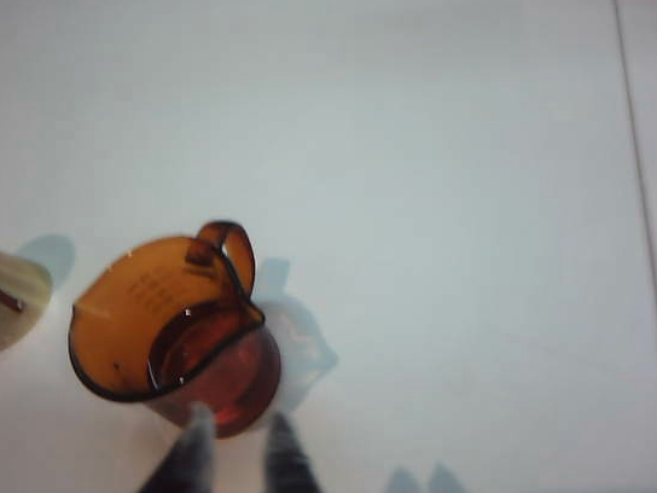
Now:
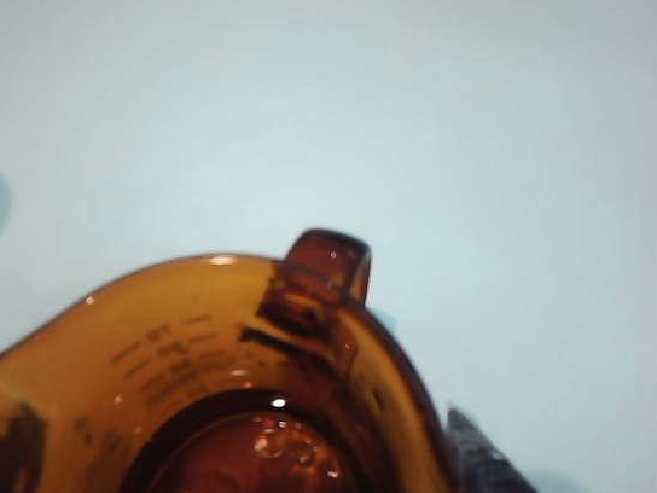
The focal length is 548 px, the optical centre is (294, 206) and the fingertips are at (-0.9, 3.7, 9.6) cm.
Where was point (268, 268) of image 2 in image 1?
[187, 239]
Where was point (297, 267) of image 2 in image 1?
[199, 238]
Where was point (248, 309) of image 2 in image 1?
[181, 260]
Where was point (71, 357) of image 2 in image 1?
[111, 291]
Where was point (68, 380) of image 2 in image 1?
[112, 301]
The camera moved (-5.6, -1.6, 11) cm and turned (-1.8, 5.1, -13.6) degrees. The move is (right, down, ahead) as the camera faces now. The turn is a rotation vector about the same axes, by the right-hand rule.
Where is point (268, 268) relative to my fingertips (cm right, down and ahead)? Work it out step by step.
Same point in image 1: (187, 239)
Lens distortion: small
With the camera's turn undone = (187, 239) rotated by (1.8, -5.1, 13.6) degrees = (133, 190)
Parallax in x = 133 − 268 = -135 px
Pixels from centre = 133 − 294 = -161 px
Depth = (focal length × move right − pixels from centre × move ahead) / parallax = (548 × (-5.6) − (-161) × 11) / (-135) = (-3068.8 − (-1771)) / (-135) = -1297.8 / (-135) = 9.6 cm
Right of the camera = (x − centre x) × depth / focal length = (268 − 294) × 9.6 / 548 = -0.5 cm
Down from the camera = (y − centre y) × depth / focal length = (268 − 206) × 9.6 / 548 = 1.1 cm
Offset = (right, down, depth) − fingertips = (-0.5, 1.1, 9.6) − (-0.9, 3.7, 9.6) = (0.4, -2.6, 0.0) cm
If I closed now, would that point be between the fingertips? no
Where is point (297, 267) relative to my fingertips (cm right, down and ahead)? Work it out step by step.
Same point in image 1: (199, 238)
Lens distortion: small
With the camera's turn undone = (199, 238) rotated by (1.8, -5.1, 13.6) degrees = (145, 192)
Parallax in x = 145 − 297 = -152 px
Pixels from centre = 145 − 294 = -149 px
Depth = (focal length × move right − pixels from centre × move ahead) / parallax = (548 × (-5.6) − (-149) × 11) / (-152) = (-3068.8 − (-1639)) / (-152) = -1429.8 / (-152) = 9.4 cm
Right of the camera = (x − centre x) × depth / focal length = (297 − 294) × 9.4 / 548 = 0.1 cm
Down from the camera = (y − centre y) × depth / focal length = (267 − 206) × 9.4 / 548 = 1.0 cm
Offset = (right, down, depth) − fingertips = (0.1, 1.0, 9.4) − (-0.9, 3.7, 9.6) = (1.0, -2.7, -0.2) cm
If I closed now, would that point be between the fingertips? no
